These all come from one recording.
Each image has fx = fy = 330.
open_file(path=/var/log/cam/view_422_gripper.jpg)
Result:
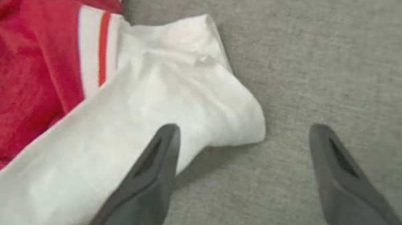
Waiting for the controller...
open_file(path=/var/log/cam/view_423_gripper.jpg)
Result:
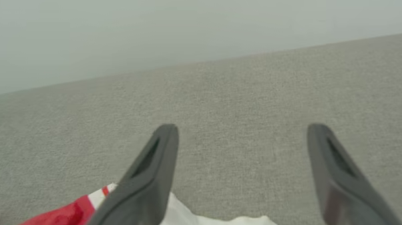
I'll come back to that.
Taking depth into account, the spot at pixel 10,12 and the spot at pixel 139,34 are 25.2 cm apart.
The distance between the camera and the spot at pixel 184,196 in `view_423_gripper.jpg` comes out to 26.8 cm.
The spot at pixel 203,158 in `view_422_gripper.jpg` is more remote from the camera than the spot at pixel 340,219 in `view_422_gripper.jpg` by 8.0 cm.
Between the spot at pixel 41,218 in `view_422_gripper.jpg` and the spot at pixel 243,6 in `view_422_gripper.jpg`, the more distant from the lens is the spot at pixel 243,6 in `view_422_gripper.jpg`.
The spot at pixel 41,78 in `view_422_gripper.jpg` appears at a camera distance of 15.0 cm.
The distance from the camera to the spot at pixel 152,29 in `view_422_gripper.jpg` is 15.9 cm.
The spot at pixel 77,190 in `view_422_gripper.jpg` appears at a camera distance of 12.6 cm.
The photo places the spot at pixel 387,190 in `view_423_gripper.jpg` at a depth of 22.9 cm.
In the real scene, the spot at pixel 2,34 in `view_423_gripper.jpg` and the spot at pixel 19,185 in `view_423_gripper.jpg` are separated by 49.1 cm, point to point.
